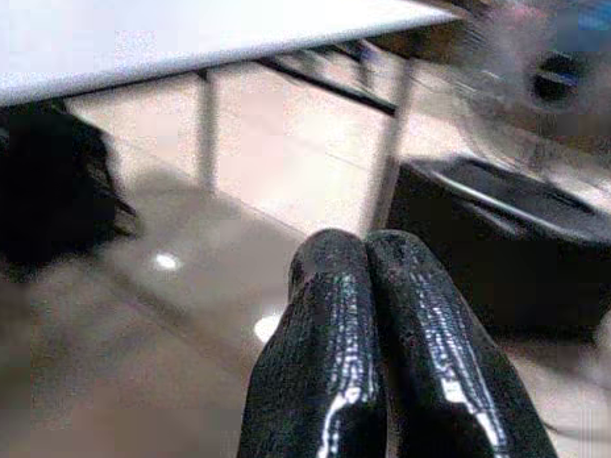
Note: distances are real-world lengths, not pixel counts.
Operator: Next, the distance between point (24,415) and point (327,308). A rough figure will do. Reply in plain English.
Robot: Approximately 39in.
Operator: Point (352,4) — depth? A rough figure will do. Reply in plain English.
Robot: 33in or so.
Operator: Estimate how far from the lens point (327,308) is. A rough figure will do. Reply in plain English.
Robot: Around 3in.
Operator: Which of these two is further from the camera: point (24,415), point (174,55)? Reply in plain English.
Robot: Point (24,415) lies farther out.
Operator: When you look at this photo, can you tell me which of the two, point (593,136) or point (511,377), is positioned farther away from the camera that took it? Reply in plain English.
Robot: I think point (593,136).
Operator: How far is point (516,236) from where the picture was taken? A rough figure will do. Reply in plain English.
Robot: Roughly 39in from the viewpoint.
